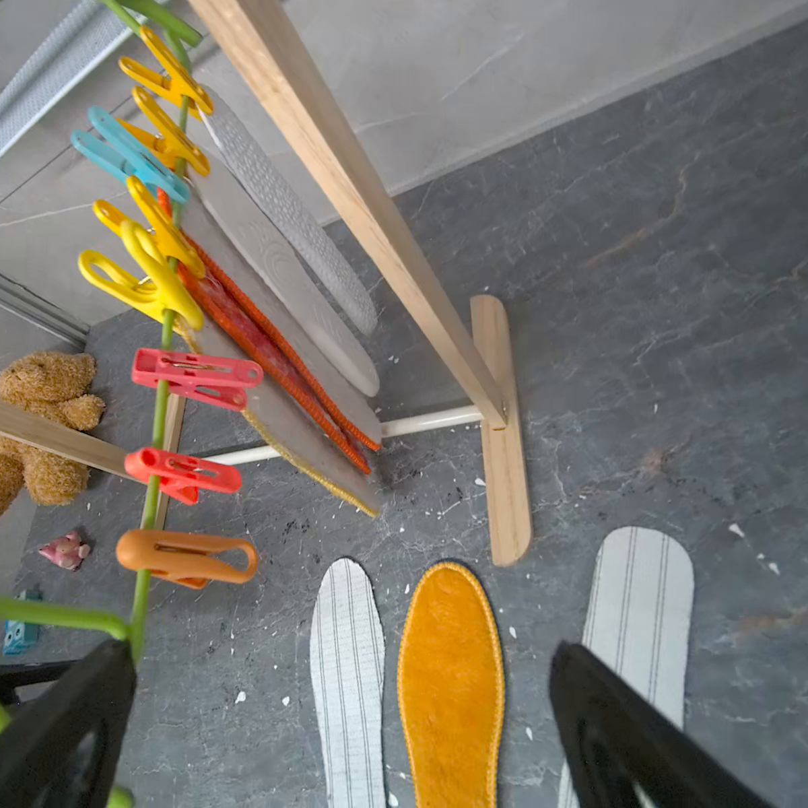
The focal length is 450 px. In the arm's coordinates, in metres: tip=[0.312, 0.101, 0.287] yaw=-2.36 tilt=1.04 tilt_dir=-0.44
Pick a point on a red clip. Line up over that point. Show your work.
Red clip: pixel (190, 475)
Where the gripper would land: (554, 662)
Gap right in the image ≈ -0.098 m
Gap up in the image ≈ 0.065 m
Image right, in the arm's axes = (cos(yaw), sin(yaw)) = (cos(-2.36), sin(-2.36)) = (-0.710, -0.704)
Image up, in the arm's axes = (-sin(yaw), cos(yaw)) = (0.704, -0.710)
Move = gap right · image right + gap up · image up = -0.098 · (-0.710, -0.704) + 0.065 · (0.704, -0.710) = (0.115, 0.023) m
Target = tip + move = (0.312, 0.101) + (0.115, 0.023) = (0.427, 0.124) m
Length of the move = √(0.115² + 0.023²) = 0.117 m
Already lined up (within 0.02 m)? 0.117 ≥ 0.02, so no
